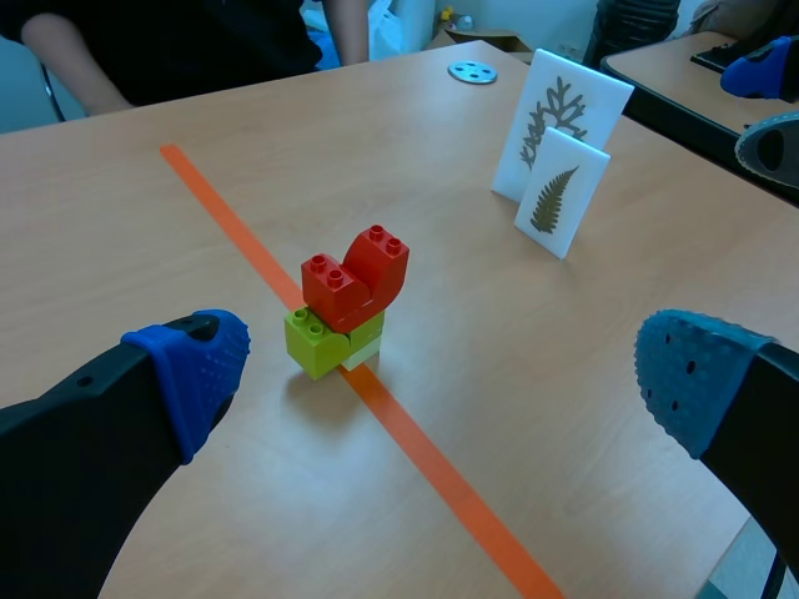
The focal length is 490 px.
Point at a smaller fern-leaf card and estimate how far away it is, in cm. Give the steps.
Position in the image: (551, 199)
Edge pixels: (540, 229), (562, 172)
Apparent size = √((562 − 540)² + (229 − 172)²) = 61 px
Real size ≈ 5.8 cm
Distance from the camera = focal length × real size / apparent size = 490 × 5.8 / 61 = 46.6 cm
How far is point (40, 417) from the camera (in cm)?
6.2
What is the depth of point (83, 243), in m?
0.408
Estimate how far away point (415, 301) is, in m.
0.412
